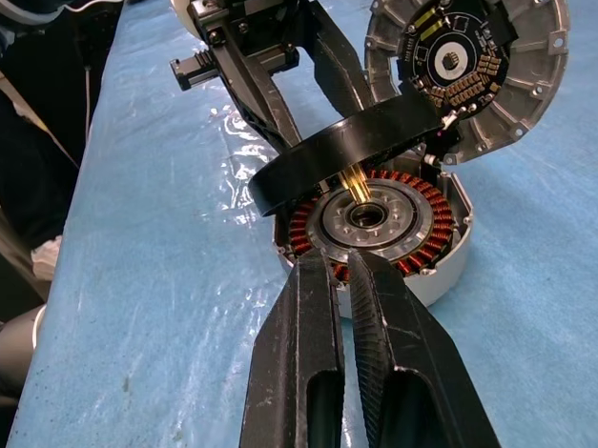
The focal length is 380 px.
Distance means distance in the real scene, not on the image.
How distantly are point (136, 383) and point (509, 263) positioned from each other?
188 millimetres

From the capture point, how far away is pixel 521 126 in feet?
0.469

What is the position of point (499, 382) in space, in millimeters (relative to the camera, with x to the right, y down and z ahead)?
(79, 62, 147)

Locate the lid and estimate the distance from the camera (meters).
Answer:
(470, 62), 0.155 meters

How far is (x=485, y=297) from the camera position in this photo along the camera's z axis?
0.565 feet

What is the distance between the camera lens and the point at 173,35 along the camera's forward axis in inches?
22.00

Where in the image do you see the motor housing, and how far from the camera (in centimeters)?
(442, 267), 14.6 centimeters

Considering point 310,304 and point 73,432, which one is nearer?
point 310,304

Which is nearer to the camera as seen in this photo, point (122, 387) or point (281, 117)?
point (281, 117)

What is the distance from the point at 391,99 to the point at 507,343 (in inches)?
4.38

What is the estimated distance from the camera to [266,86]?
15.2 cm

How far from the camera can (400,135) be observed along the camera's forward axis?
0.129 metres

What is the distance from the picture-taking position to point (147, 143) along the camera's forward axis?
34.1 cm

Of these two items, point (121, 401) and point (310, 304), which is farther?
point (121, 401)

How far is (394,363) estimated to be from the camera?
0.061m

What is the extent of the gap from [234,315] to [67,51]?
36.41 inches

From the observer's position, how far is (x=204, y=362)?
0.178 meters

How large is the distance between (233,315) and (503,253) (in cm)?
13.9

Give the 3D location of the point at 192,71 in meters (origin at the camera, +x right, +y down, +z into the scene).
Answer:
(-0.050, -0.071, 0.174)
